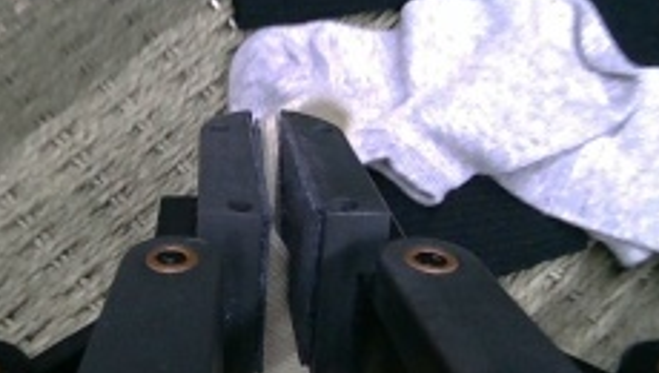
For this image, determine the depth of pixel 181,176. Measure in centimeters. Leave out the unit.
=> 22.0
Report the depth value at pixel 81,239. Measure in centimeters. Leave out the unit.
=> 20.8
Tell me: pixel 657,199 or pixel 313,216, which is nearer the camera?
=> pixel 313,216
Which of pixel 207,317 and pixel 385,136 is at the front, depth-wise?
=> pixel 207,317
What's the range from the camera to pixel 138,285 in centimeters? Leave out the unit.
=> 7.0
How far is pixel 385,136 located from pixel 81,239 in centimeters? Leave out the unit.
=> 11.0
